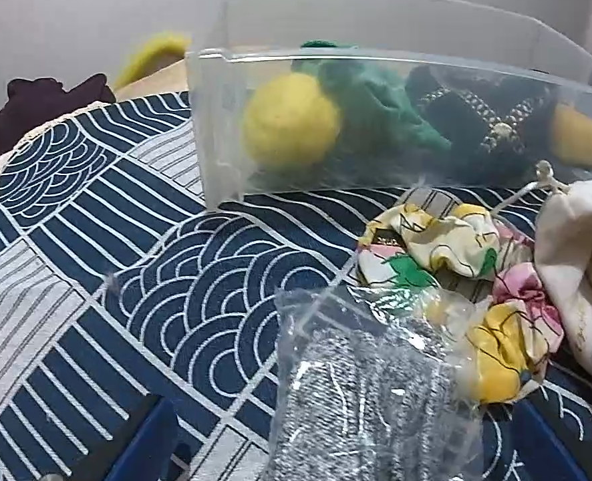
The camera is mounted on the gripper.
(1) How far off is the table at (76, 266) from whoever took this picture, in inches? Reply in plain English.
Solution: The camera sees the table at (76, 266) at a depth of 6.5 in.
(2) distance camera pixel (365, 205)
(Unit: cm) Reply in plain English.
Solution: Measured from the camera, pixel (365, 205) is 18.9 cm away.
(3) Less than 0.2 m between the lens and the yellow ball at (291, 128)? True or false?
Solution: true
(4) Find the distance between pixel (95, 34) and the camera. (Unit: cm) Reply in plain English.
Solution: From where the picture was taken, pixel (95, 34) is about 125.0 cm away.
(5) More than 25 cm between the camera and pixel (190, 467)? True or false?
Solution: false
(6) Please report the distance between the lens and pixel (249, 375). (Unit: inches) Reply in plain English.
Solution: Pixel (249, 375) lies at roughly 5.3 in from the camera.
